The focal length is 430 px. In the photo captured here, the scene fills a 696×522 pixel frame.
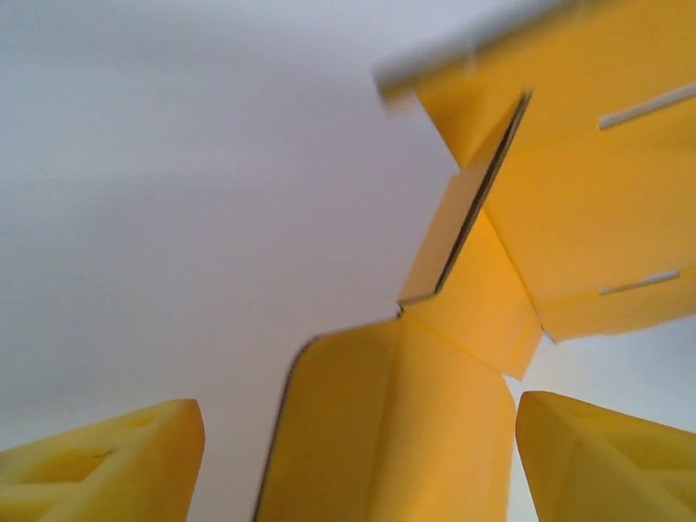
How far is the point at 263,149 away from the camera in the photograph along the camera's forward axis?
0.823 feet

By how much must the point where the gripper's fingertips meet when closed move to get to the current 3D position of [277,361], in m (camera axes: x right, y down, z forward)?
(-0.035, 0.015, 0.119)

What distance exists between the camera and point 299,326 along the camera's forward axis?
8.78 inches

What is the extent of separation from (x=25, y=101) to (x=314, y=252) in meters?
0.158

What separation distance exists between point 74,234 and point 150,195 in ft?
0.128

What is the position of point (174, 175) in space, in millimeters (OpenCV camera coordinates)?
(-89, -44, 221)

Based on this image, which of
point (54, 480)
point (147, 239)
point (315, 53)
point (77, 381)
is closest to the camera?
point (54, 480)

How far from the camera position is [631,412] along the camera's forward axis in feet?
1.021

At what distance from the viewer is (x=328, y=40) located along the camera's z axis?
0.306m

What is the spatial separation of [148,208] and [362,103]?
6.49 inches

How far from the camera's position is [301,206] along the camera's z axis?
249 millimetres

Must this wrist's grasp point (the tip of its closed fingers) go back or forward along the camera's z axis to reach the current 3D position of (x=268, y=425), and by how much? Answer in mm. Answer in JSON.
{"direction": "forward", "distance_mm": 106}

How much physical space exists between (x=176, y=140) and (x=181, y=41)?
69 millimetres

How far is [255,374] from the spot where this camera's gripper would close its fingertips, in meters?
0.122

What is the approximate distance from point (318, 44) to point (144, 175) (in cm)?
16.3

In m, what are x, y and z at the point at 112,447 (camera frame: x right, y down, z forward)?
(-0.039, 0.031, 0.071)

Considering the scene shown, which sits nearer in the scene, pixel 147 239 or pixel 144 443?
pixel 144 443

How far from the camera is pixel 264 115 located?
259 millimetres

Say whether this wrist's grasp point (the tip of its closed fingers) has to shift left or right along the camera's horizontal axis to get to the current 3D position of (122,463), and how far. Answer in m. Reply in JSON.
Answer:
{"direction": "left", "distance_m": 0.036}

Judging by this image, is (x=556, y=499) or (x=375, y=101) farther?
(x=375, y=101)

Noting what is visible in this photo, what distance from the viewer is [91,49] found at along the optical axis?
0.225 metres

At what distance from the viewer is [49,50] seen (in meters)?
0.214

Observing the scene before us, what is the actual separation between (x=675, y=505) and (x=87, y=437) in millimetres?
88

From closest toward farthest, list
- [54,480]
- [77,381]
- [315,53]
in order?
[54,480] < [77,381] < [315,53]

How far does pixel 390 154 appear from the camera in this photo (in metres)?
0.294

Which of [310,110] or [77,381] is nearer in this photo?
[77,381]

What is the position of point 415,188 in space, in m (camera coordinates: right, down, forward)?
(0.049, -0.050, 0.294)
